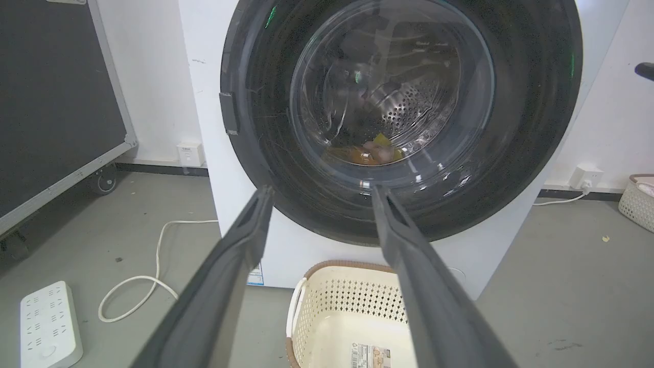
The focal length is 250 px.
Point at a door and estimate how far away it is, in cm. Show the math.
Location: (511, 153)
Edge pixels: (224, 123), (568, 123)
Size in the image = 568 - 224 = 344 px
True size ≈ 49.1 cm
Distance = focal length · true size / size in the image = 250 · 49.1 / 344 = 35.7 cm
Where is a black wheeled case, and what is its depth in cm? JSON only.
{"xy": [51, 102], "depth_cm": 69.7}
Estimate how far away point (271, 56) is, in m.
0.35
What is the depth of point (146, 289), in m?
0.64
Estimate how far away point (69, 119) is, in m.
0.76
